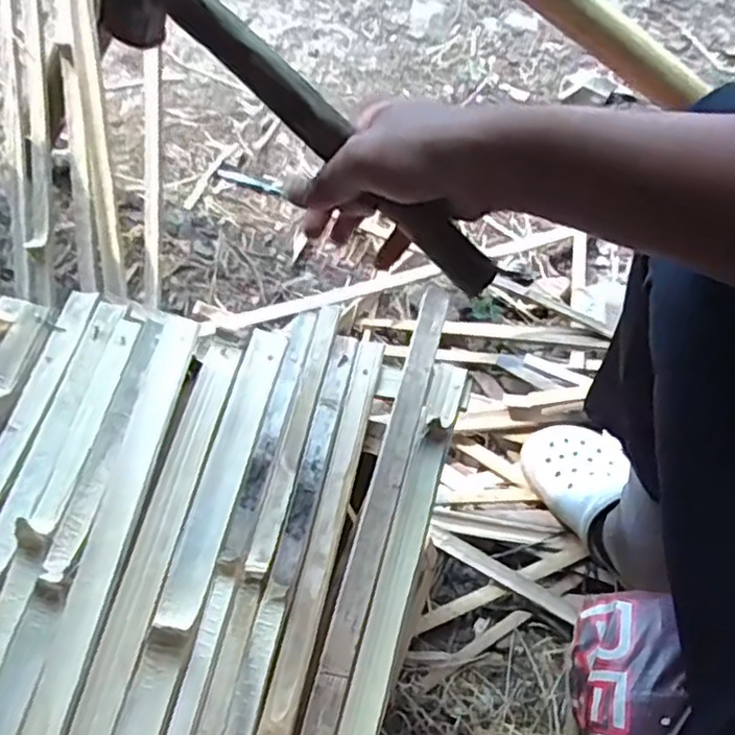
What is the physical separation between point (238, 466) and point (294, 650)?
0.156 meters

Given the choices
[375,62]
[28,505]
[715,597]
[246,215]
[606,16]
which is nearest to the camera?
[715,597]

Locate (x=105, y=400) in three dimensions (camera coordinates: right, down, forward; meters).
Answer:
(-0.209, 0.036, 0.618)

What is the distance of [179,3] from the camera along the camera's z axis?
1.477 ft

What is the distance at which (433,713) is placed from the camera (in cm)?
75.3

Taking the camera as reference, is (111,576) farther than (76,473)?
No

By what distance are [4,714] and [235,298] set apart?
754 mm

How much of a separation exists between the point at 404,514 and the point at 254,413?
15.1 centimetres

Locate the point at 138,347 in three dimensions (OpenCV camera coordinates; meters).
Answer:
(-0.187, -0.007, 0.638)

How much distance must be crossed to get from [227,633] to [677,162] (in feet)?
1.357

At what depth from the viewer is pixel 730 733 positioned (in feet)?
1.305

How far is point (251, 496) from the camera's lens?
552mm

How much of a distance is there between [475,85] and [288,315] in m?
0.627

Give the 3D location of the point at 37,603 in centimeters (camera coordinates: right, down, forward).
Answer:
(-23.4, 17.6, 52.0)

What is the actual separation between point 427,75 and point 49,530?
1119mm

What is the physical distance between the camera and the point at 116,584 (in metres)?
0.527

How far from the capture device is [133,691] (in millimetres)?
478

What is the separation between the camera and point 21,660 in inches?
19.67

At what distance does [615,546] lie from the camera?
72.5cm

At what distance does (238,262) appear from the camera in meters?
1.187

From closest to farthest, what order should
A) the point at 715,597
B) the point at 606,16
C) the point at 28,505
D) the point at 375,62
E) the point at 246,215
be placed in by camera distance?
the point at 715,597 < the point at 28,505 < the point at 606,16 < the point at 246,215 < the point at 375,62

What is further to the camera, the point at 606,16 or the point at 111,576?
the point at 606,16
